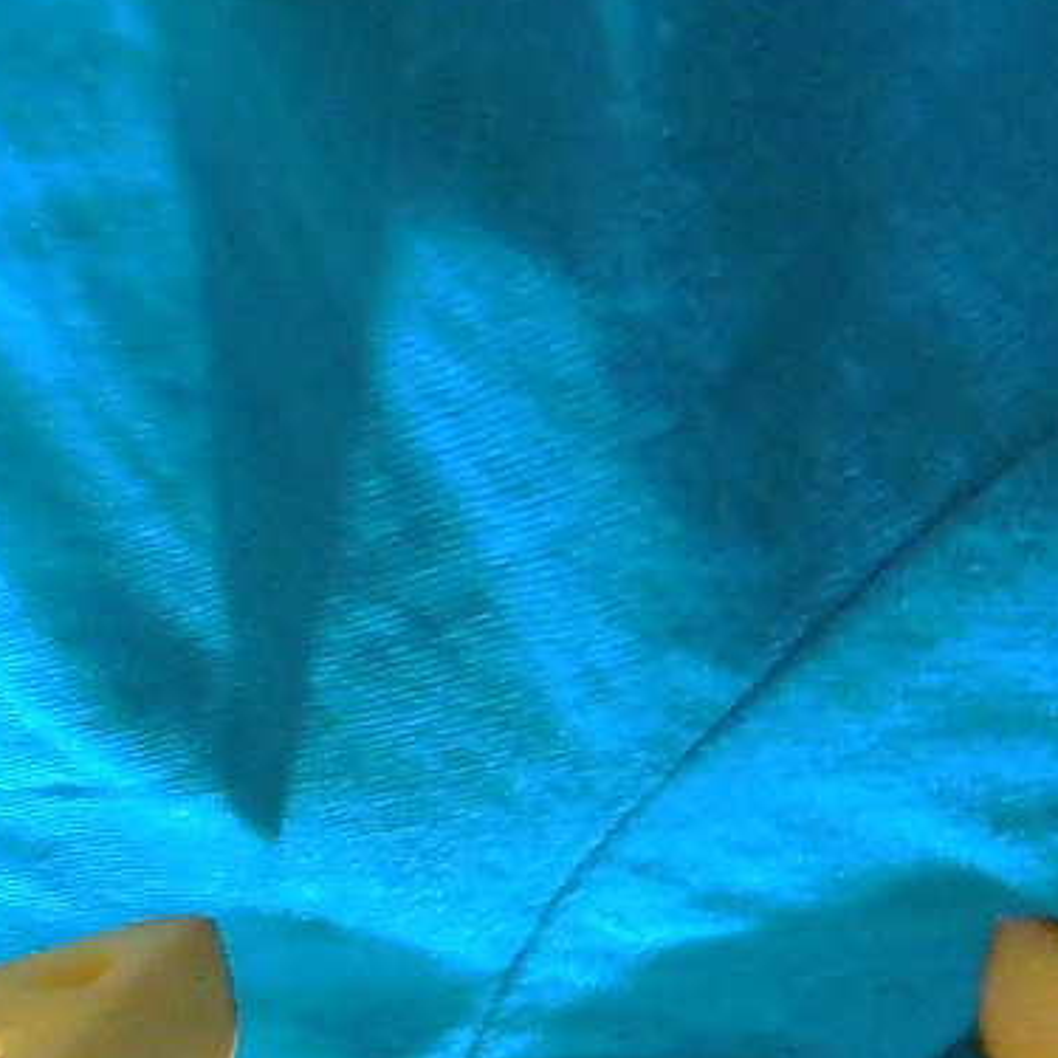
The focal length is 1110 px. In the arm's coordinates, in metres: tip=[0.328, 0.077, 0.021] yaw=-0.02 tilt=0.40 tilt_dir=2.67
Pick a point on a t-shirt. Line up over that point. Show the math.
T-shirt: at (624, 495)
Where the gripper would land: (640, 926)
Gap right in the image ≈ 0.000 m
Gap up in the image ≈ 0.040 m
Image right, in the arm's axes = (cos(yaw), sin(yaw)) = (cos(-0.02), sin(-0.02)) = (1.000, -0.020)
Image up, in the arm's axes = (-sin(yaw), cos(yaw)) = (0.020, 1.000)
Move = gap right × image right + gap up × image up = 0.000 × (1.000, -0.020) + 0.040 × (0.020, 1.000) = (0.001, 0.040) m
Target = tip + move = (0.328, 0.077) + (0.001, 0.040) = (0.329, 0.117) m
Length of the move = √(0.001² + 0.040²) = 0.040 m
Already lined up (within 0.02 m)? 0.040 ≥ 0.02, so no
